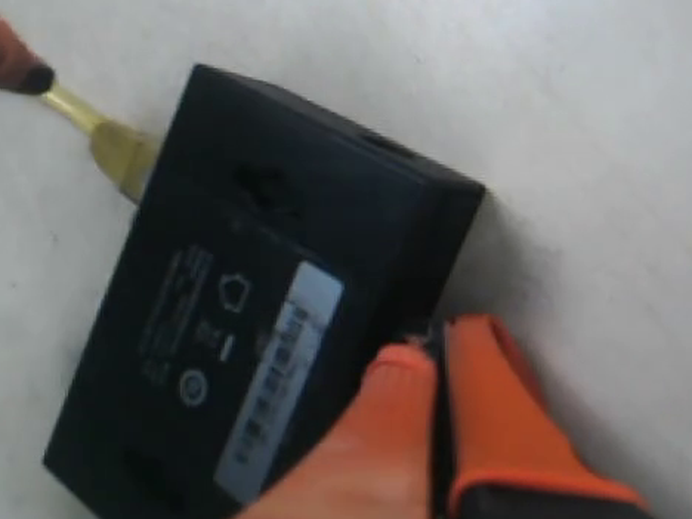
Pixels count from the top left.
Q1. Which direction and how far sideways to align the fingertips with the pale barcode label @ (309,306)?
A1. 19 millimeters left

